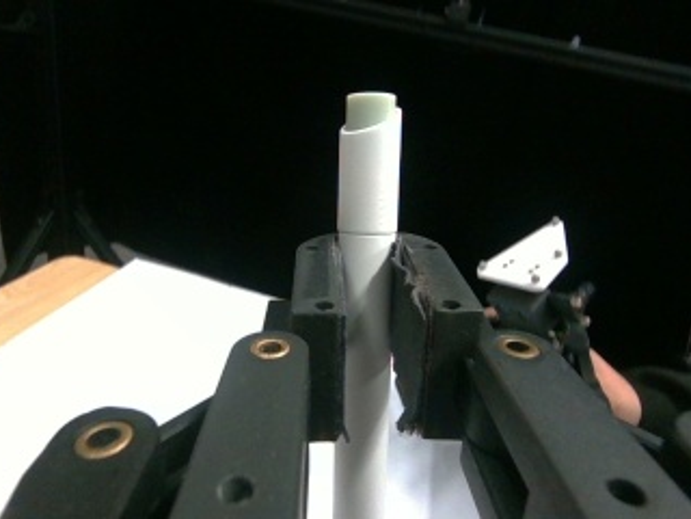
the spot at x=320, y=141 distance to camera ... 112.6 cm.
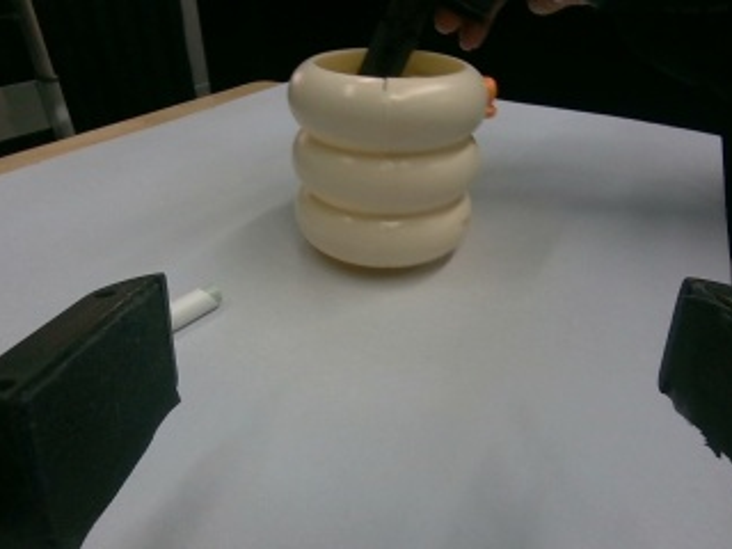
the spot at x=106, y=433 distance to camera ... 7.0 cm.
